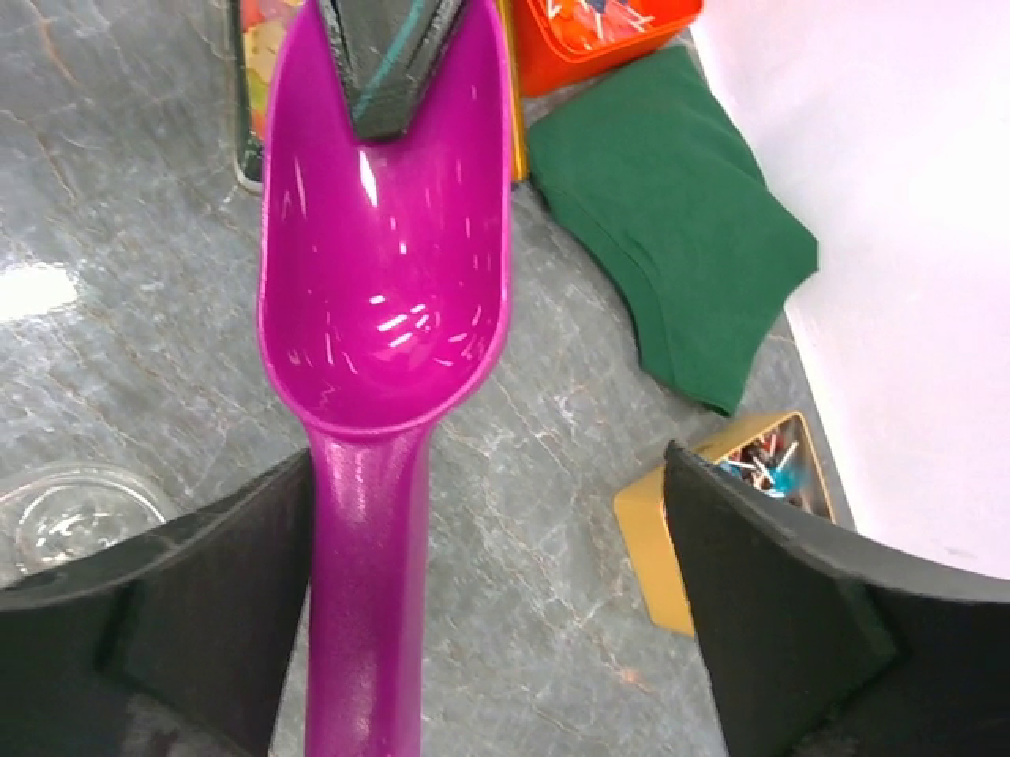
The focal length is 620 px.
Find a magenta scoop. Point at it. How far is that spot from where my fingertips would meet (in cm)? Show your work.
Where the fingertips would meet: pixel (494, 466), depth ≈ 14.9 cm
Magenta scoop: pixel (387, 268), depth ≈ 15.7 cm
Forward = object depth - fingertip depth = 15.7 - 14.9 = 0.8 cm
Right of the fingertips ≈ -2.7 cm
Down from the fingertips ≈ -4.9 cm
Total distance = √(forward² + right² + down²) = √(0.8² + (-2.7)² + (-4.9)²) = 5.7 cm
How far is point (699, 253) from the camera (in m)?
0.524
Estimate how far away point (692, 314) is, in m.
0.507
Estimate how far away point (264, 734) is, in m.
0.110
